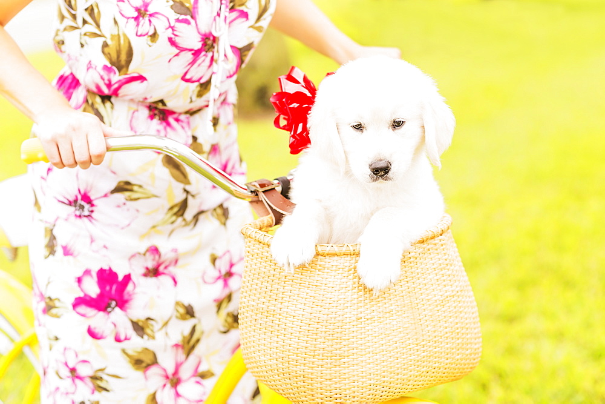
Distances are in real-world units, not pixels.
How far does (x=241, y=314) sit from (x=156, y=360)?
22.2 inches

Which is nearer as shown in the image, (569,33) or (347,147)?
(347,147)

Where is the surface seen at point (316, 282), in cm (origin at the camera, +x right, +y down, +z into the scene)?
(3, 16, 126)

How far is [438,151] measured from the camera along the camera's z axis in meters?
1.45

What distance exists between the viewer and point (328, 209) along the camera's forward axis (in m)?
1.50

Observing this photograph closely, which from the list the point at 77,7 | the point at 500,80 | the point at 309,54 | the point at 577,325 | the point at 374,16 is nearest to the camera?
the point at 77,7

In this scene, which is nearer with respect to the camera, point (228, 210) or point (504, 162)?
point (228, 210)

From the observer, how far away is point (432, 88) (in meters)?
1.46

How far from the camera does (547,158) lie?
6680mm

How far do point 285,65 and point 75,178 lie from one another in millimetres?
8138

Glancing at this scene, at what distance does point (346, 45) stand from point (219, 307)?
89 centimetres

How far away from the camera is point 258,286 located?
1.35 metres

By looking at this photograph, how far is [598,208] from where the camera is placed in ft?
16.9

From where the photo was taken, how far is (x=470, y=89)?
34.1ft

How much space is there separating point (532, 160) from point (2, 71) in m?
6.20

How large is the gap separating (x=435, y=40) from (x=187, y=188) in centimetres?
1383

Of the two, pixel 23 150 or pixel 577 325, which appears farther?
pixel 577 325

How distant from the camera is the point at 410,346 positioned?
1.28 meters

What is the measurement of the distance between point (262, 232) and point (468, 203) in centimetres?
448

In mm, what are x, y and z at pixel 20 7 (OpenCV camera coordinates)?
(-676, -465, 1484)

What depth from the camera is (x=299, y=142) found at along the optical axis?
5.07 feet

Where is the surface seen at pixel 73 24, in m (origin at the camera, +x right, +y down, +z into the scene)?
(-0.58, -0.45, 1.57)

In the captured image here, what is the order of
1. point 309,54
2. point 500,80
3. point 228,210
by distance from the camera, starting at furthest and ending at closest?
point 309,54
point 500,80
point 228,210
